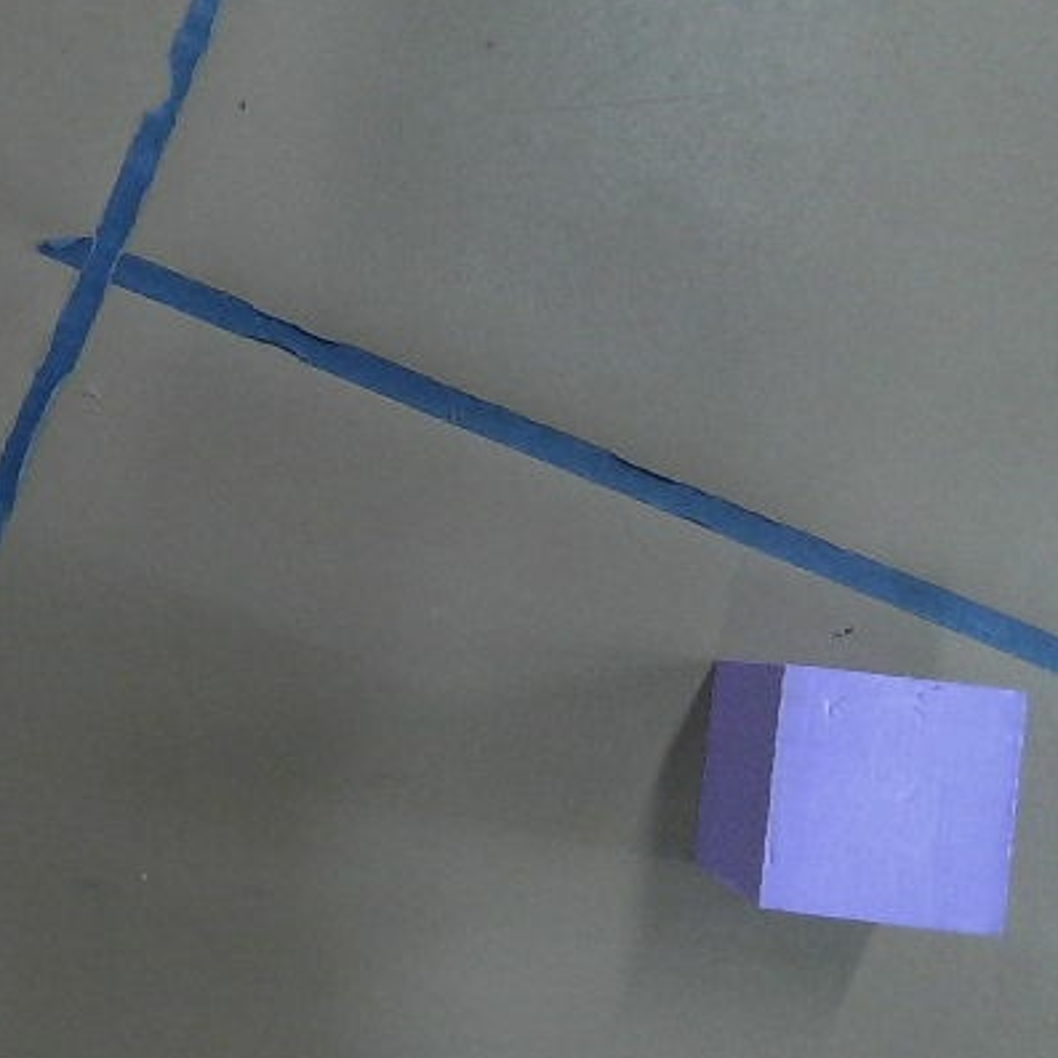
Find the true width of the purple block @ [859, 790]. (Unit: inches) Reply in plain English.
Roughly 3.0 in.
